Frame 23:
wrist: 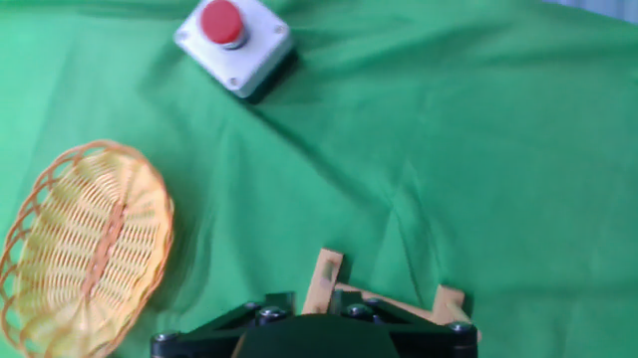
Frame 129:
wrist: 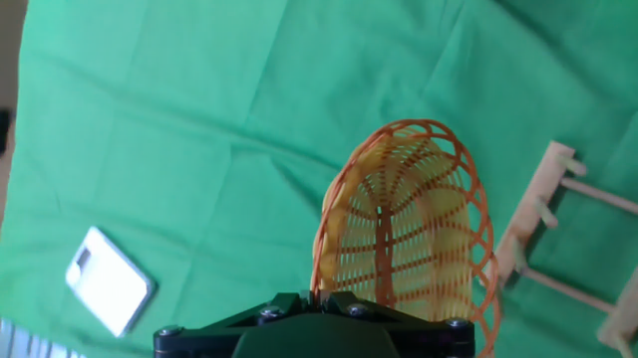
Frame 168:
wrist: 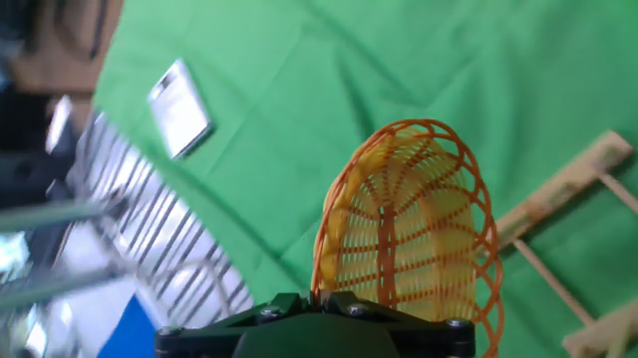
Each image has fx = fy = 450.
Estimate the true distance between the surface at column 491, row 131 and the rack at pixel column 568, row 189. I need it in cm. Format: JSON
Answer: {"result_cm": 8.9}
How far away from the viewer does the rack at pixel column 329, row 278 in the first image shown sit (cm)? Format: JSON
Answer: {"result_cm": 41.7}
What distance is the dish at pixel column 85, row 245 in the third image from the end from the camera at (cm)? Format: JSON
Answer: {"result_cm": 44.5}
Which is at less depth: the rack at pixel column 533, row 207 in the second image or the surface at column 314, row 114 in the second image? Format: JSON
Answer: {"result": "rack at pixel column 533, row 207 in the second image"}
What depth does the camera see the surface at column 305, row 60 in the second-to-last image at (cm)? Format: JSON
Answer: {"result_cm": 50.1}
